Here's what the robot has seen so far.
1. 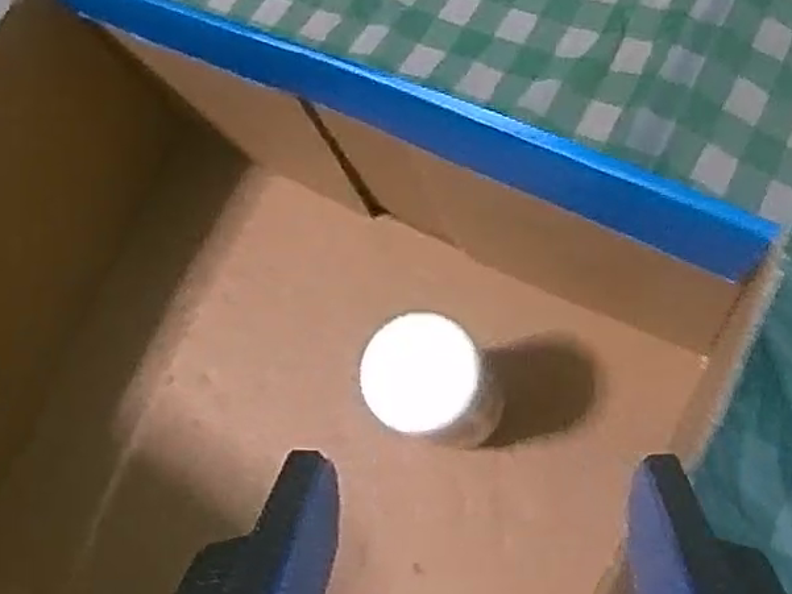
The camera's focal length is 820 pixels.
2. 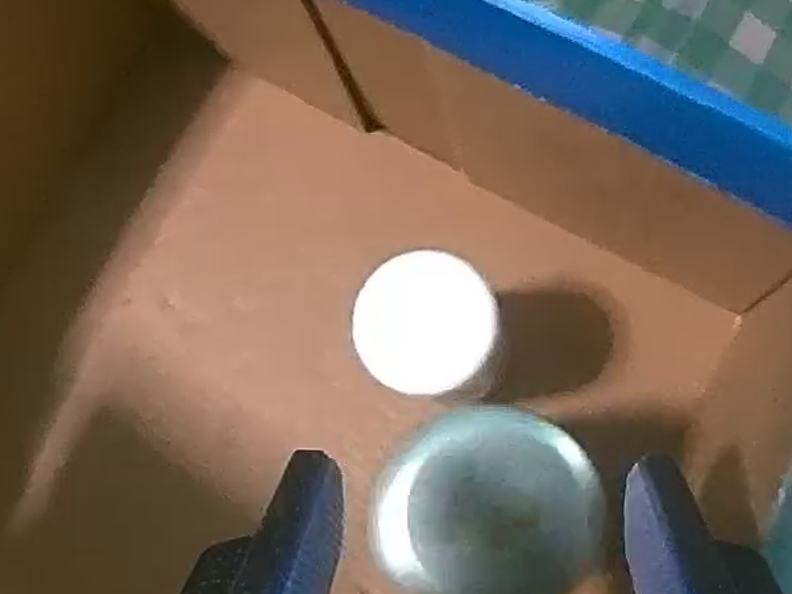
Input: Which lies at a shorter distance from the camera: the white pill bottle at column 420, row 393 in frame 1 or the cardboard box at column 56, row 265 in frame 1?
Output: It's the white pill bottle.
